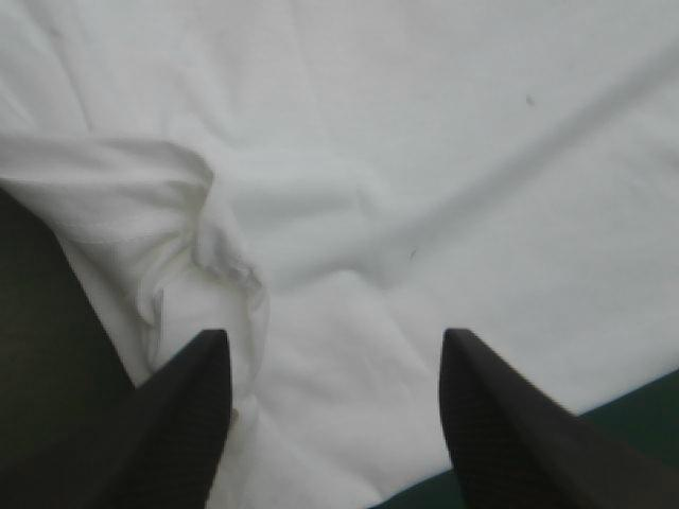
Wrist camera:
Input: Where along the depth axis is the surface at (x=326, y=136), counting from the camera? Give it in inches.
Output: The camera sees the surface at (x=326, y=136) at a depth of 8.1 in.
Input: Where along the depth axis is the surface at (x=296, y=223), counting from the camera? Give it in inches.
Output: The camera sees the surface at (x=296, y=223) at a depth of 8.0 in.
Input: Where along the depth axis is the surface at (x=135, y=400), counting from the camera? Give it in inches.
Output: The camera sees the surface at (x=135, y=400) at a depth of 3.4 in.
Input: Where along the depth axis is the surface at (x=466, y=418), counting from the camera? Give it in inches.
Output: The camera sees the surface at (x=466, y=418) at a depth of 4.0 in.
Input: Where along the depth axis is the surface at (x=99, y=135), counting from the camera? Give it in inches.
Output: The camera sees the surface at (x=99, y=135) at a depth of 6.2 in.
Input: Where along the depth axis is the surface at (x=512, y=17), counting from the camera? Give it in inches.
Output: The camera sees the surface at (x=512, y=17) at a depth of 8.5 in.
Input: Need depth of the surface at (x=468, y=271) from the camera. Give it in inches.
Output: Relative to the camera, the surface at (x=468, y=271) sits at a depth of 8.7 in.
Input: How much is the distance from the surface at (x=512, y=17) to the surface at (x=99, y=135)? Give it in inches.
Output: Going straight from the surface at (x=512, y=17) to the surface at (x=99, y=135) covers 6.5 in.
